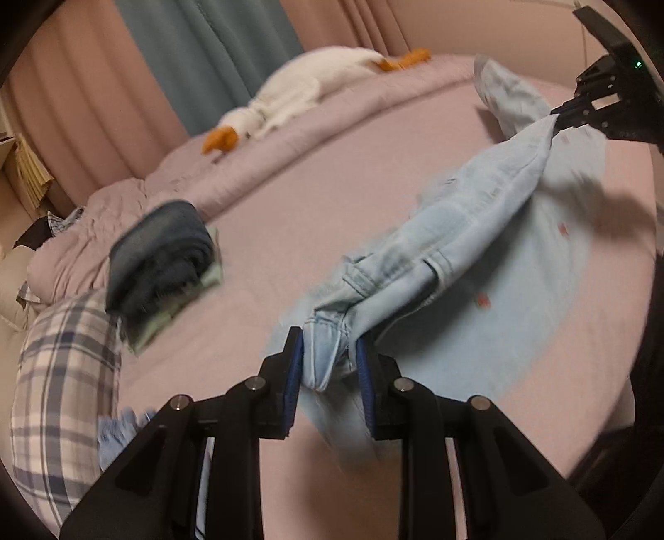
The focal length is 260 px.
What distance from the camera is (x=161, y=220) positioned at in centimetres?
37.5

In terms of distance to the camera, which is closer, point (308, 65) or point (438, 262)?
point (438, 262)

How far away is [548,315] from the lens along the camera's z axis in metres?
0.157

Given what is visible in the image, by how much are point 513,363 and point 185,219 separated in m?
0.481

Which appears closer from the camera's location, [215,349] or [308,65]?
[215,349]

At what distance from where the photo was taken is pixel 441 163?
354mm

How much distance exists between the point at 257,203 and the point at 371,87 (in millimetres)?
475

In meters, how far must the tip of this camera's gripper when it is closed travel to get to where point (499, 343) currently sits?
0.132

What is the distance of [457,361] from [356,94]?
2.255 feet

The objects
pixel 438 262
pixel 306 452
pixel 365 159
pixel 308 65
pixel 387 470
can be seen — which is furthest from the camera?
pixel 308 65

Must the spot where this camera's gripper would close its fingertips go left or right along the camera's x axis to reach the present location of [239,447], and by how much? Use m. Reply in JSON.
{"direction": "left", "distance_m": 0.023}

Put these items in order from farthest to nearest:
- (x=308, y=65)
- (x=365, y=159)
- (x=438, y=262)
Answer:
(x=308, y=65)
(x=365, y=159)
(x=438, y=262)

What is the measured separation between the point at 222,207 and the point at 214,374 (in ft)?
1.246

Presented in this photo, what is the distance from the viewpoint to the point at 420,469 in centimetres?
4.3

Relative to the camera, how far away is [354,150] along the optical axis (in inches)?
19.11

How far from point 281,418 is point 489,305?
176 millimetres

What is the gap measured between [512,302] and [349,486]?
19.4 cm

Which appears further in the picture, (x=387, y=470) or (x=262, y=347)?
(x=262, y=347)

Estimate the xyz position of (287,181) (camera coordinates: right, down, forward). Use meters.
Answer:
(-0.094, -0.185, 0.500)

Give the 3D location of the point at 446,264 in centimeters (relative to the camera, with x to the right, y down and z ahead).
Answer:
(5.3, -0.3, 11.2)

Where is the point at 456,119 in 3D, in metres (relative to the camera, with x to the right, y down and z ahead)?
(0.272, -0.333, 0.440)

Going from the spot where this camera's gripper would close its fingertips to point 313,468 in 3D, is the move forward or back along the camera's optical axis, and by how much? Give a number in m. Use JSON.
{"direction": "forward", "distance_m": 0.031}

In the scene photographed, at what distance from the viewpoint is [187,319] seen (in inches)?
13.31

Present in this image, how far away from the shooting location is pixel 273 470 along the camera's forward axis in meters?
0.167

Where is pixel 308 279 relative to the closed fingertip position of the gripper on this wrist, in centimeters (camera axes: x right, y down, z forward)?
(-2.9, -2.5, 16.9)

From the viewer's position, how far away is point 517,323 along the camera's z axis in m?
0.163

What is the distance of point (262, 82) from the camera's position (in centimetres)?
99.9
